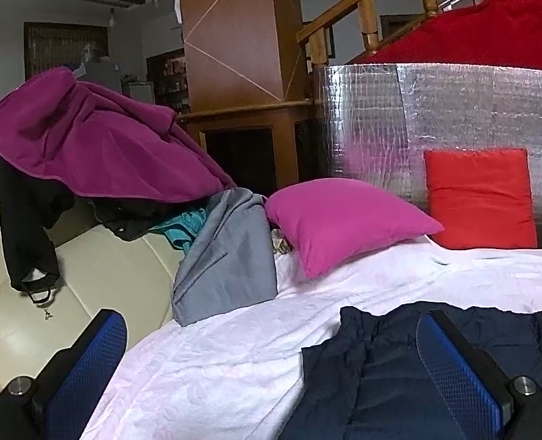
<question>Checking: how far is pixel (47, 11) from my camera right now?</question>
<answer>107.6 inches.</answer>
<question>Find a grey garment. Give the pixel, then the depth in inches. Answer 'NOT_FOUND' if you can't see it.</question>
<answer>(231, 256), 33.3 inches</answer>
<question>how far is pixel (197, 289) from pixel (430, 398) in real life</question>
<answer>21.9 inches.</answer>
<question>Locate a cream sofa with one point. Answer 'NOT_FOUND' if you can't see it.</question>
<answer>(7, 323)</answer>
